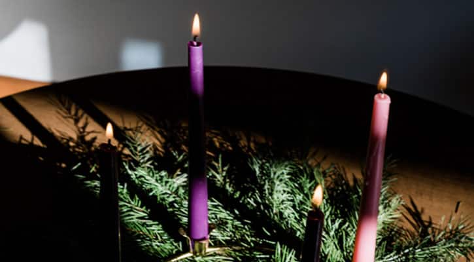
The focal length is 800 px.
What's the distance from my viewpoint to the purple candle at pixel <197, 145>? 962 millimeters
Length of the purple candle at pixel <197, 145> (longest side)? 280 millimeters
